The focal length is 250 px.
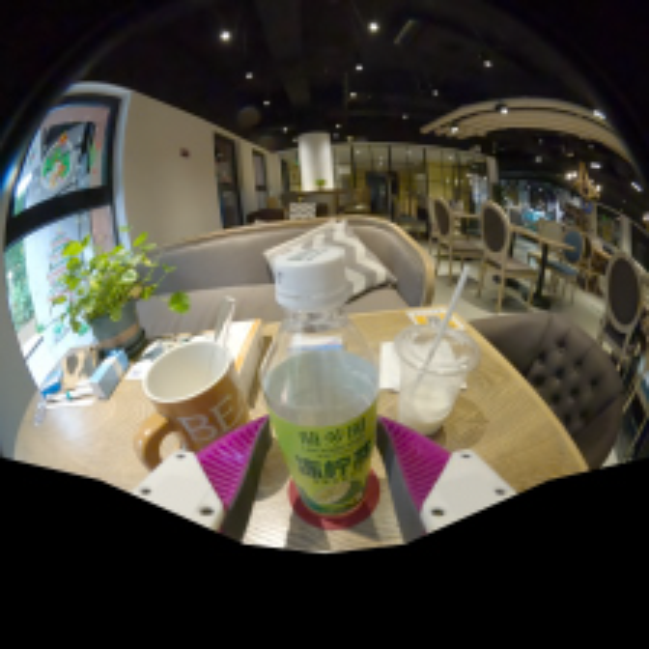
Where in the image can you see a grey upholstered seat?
[566,372]

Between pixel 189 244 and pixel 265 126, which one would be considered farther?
pixel 265 126

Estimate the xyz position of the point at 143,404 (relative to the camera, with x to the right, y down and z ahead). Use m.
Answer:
(-0.298, 0.132, 0.315)

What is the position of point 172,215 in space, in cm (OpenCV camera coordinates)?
(-150.3, -105.0, 197.2)

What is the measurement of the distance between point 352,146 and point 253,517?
20.710 feet

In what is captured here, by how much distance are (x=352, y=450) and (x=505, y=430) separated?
0.839ft

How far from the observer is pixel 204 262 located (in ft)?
4.33

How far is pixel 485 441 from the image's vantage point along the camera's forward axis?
0.23m

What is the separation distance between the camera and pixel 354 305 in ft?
3.44

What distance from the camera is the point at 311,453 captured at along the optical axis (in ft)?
0.36

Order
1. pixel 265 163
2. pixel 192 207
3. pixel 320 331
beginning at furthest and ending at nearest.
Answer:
pixel 265 163 → pixel 192 207 → pixel 320 331

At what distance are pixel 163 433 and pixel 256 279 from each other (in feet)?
4.19

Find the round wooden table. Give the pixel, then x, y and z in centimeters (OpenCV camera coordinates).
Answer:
(493, 407), at (22.7, 11.4, 27.2)

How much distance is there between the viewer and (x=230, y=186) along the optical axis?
3.44m

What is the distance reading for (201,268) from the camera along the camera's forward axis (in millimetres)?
1330

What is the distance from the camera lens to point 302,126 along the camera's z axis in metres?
3.79

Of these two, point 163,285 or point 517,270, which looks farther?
point 517,270

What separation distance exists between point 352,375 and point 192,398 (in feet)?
0.41

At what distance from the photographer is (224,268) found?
133.2 cm

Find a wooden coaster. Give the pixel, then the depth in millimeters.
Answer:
(369, 502), 192 millimeters
